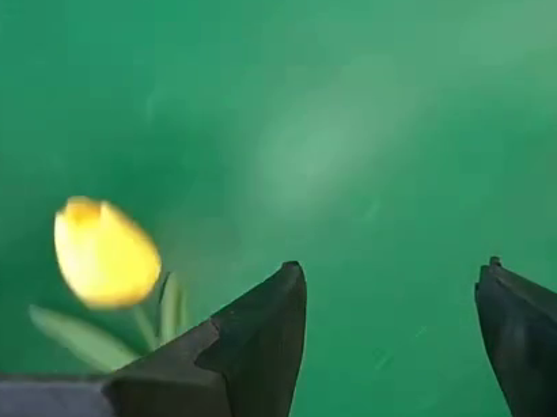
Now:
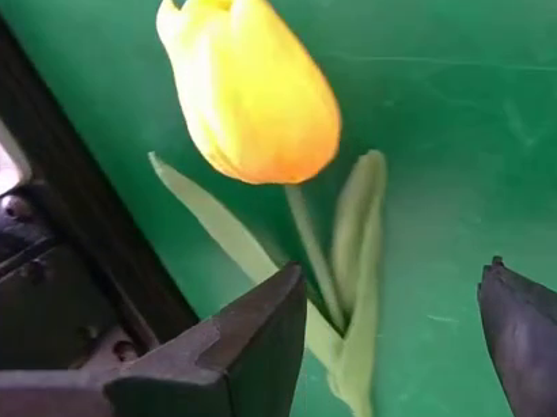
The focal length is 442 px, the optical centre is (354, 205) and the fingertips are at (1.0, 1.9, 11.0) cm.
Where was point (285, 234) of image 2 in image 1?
[130, 340]
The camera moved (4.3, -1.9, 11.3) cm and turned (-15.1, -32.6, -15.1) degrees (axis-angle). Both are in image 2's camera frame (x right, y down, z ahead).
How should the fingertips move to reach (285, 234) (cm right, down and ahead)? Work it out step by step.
In image 1: (130, 340)
Lens distortion: small
With the camera's turn undone = (130, 340) rotated by (15.1, 32.6, 15.1) degrees = (391, 187)
Parallax in x = 391 − 285 = 106 px
Pixels from centre = 391 − 354 = 37 px
Depth = (focal length × move right − pixels from centre × move ahead) ÷ parallax = (442 × 4.3 − 37 × 11.3) ÷ 106 = (1900.6 − 418.1) ÷ 106 = 1482.5 ÷ 106 = 14.0 cm
Right of the camera = (x − centre x) × depth ÷ focal length = (285 − 354) × 14.0 ÷ 442 = -2.2 cm
Down from the camera = (y − centre y) × depth ÷ focal length = (234 − 205) × 14.0 ÷ 442 = 0.9 cm
From the fingertips = (right, down, depth) − fingertips = (-2.2, 0.9, 14.0) − (1.0, 1.9, 11.0) = (-3.2, -1.0, 3.0) cm
Between the fingers? no
